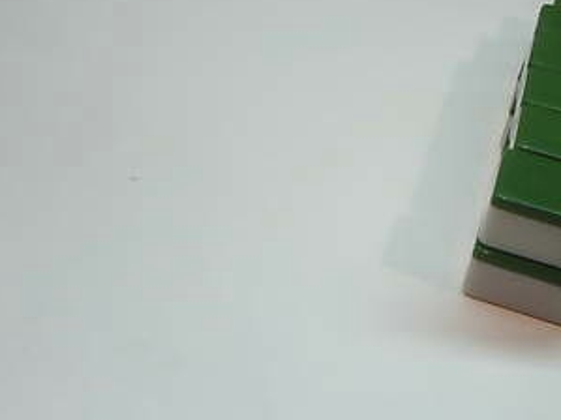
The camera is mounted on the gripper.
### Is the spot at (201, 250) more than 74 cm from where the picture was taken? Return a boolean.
false

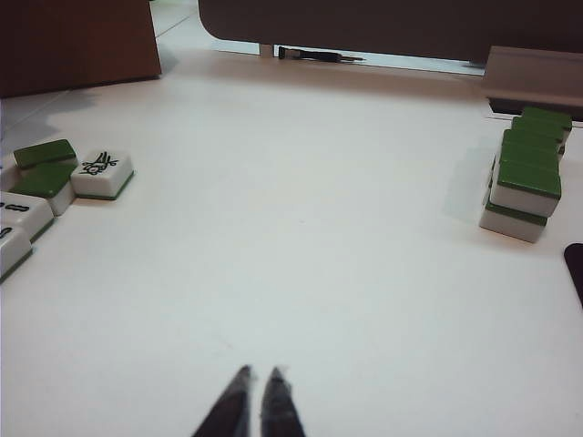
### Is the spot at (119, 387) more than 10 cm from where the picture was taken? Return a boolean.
true

